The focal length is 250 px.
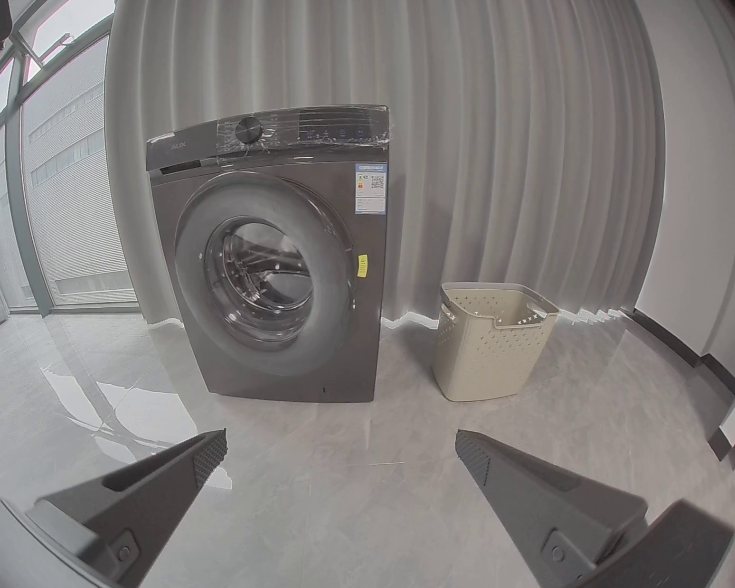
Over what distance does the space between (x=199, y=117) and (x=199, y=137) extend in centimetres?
66.4

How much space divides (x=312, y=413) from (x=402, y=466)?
0.33 meters

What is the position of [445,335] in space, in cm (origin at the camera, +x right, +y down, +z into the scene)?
(26.3, 13.4, 80.9)

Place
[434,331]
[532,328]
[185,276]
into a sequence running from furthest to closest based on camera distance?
[434,331]
[532,328]
[185,276]

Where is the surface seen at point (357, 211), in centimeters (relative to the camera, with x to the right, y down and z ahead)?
(-1.9, -18.3, 53.1)

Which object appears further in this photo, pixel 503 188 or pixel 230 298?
pixel 503 188

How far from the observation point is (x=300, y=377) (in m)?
0.71

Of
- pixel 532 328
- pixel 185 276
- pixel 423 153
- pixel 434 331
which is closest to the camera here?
pixel 185 276

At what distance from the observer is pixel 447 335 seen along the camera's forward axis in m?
0.80

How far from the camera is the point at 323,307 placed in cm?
61.7

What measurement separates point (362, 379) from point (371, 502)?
0.35m

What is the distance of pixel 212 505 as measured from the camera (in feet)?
1.31

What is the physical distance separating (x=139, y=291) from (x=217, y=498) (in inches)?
47.25

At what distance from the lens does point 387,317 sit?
129.2 cm

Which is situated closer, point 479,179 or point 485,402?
point 485,402

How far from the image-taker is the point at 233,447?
56.9cm

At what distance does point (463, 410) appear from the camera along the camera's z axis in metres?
0.77

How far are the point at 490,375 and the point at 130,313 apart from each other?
2.10m

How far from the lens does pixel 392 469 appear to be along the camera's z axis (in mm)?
566

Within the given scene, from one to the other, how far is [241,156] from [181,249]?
28.7 centimetres

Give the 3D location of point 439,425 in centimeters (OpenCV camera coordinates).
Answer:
(23.7, 41.0, 71.1)

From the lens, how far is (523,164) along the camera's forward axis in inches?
40.38

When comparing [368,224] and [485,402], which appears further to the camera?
[485,402]
